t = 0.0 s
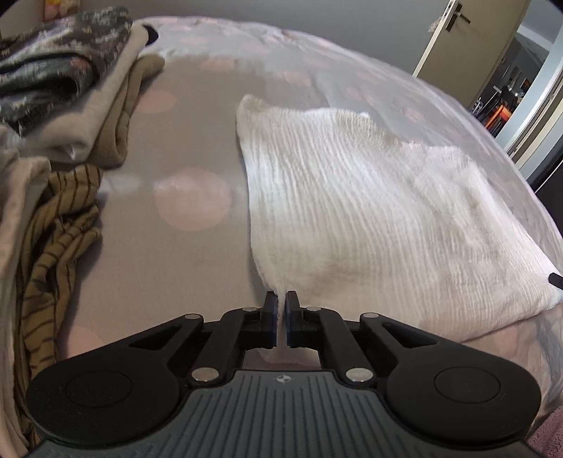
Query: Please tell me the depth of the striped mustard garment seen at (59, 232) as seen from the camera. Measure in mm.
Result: roughly 138mm
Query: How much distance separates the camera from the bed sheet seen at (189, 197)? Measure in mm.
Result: roughly 225mm
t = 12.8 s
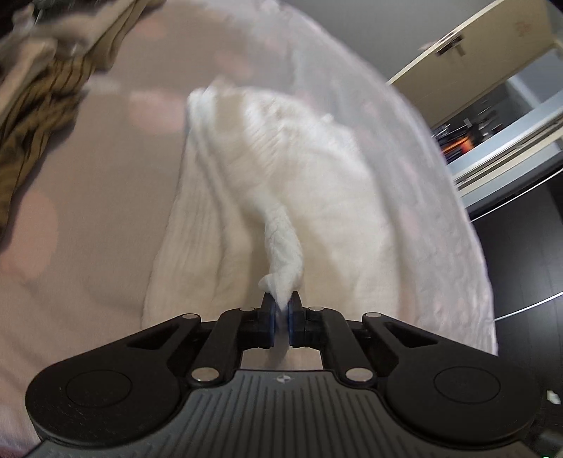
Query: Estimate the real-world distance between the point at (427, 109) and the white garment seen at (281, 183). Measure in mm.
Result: roughly 2196mm
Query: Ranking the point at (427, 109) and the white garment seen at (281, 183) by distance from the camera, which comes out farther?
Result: the point at (427, 109)
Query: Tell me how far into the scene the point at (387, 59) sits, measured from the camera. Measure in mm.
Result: roughly 1469mm
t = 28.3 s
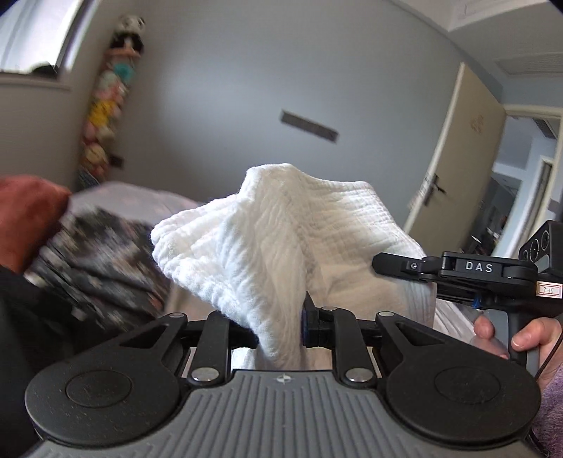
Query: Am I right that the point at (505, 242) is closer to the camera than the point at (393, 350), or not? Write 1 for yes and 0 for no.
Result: 0
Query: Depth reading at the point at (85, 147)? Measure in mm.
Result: roughly 1459mm
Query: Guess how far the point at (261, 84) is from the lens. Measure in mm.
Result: roughly 1642mm
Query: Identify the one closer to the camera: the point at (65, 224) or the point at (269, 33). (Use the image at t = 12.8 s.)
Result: the point at (65, 224)
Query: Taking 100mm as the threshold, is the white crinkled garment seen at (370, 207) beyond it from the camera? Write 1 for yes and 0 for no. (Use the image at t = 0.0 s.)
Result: 1
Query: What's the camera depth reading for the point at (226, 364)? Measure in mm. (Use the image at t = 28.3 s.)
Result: roughly 67mm
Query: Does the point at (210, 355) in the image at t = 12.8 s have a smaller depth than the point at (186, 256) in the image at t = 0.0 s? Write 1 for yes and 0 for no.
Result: 1
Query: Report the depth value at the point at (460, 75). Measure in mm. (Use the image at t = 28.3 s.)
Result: roughly 1489mm
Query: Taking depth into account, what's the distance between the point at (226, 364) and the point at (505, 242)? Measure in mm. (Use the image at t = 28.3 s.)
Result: roughly 3658mm
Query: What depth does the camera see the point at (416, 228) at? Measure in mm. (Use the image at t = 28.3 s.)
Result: roughly 1884mm
